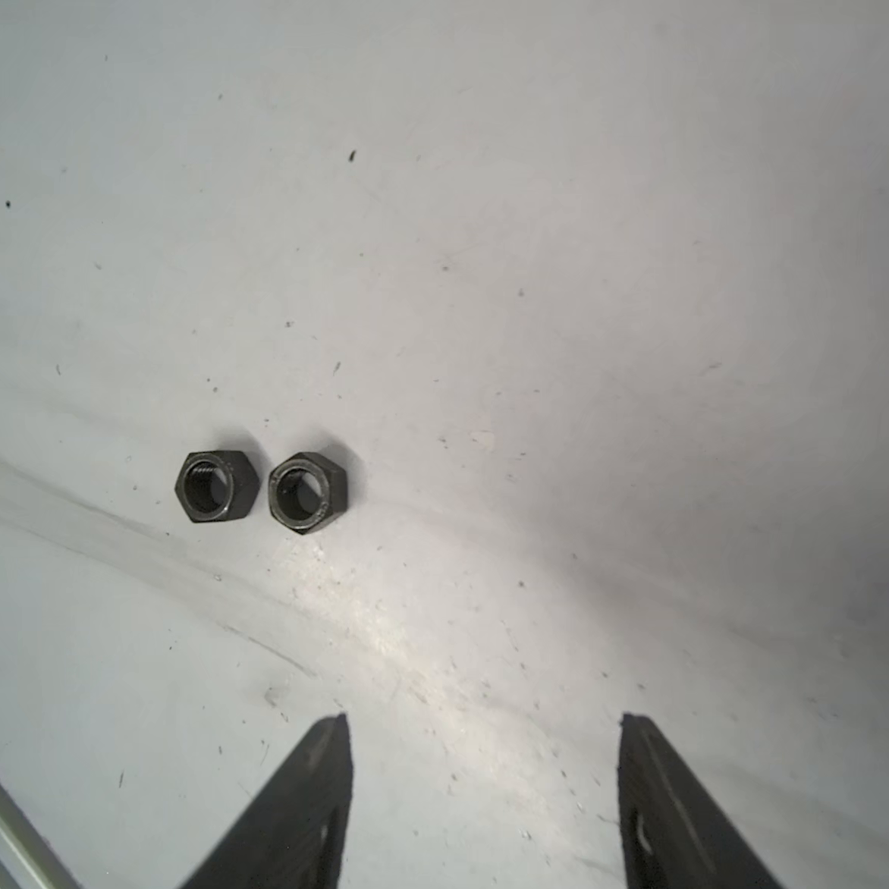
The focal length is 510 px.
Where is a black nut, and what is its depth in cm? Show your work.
Pixel: (308, 479)
Edge pixels: (270, 513), (343, 469)
Size in pixels = sqrt((343 - 270)^2 + (513 - 469)^2) = 85 px
Real size ≈ 2.7 cm
Depth = focal length * real size / size in pixels = 510 * 2.7 / 85 = 16.2 cm
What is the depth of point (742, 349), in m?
0.160
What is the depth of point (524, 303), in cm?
17.0
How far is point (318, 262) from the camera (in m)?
0.180
